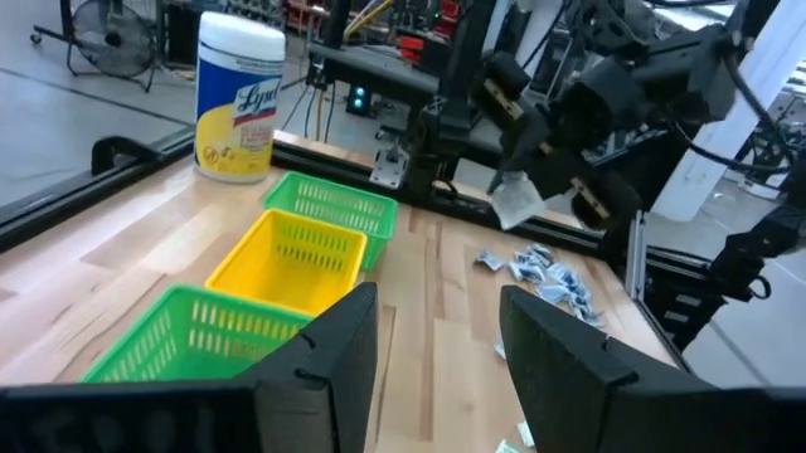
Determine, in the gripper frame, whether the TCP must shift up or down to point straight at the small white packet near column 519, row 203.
down
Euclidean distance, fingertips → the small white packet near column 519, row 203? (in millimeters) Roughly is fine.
274 mm
